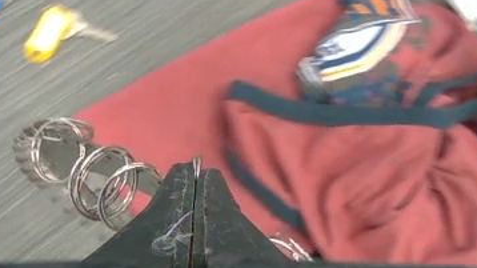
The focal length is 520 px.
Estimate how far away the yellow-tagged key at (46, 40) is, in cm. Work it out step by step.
Real span ≈ 5.2 cm
Endpoints: (34, 62), (66, 8)
Span in pixels = √((66 - 34)² + (62 - 8)²) = 63 px
Depth = focal length × real span / span in pixels = 520 × 5.2 / 63 = 42.9 cm
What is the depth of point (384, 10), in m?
0.421
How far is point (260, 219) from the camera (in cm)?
37.7
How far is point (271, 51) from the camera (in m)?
0.441
